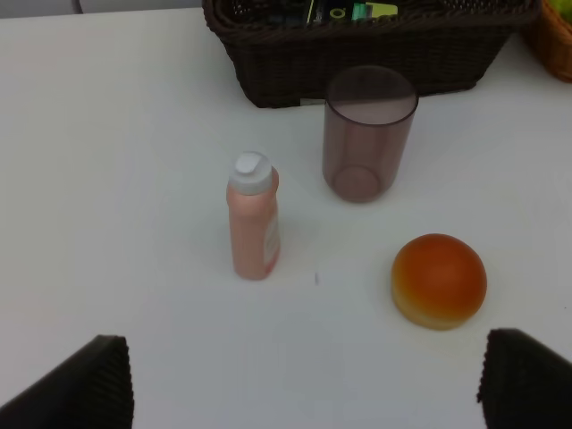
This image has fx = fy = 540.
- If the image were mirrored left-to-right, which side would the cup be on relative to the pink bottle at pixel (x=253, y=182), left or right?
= left
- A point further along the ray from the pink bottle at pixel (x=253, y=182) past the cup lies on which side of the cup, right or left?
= right
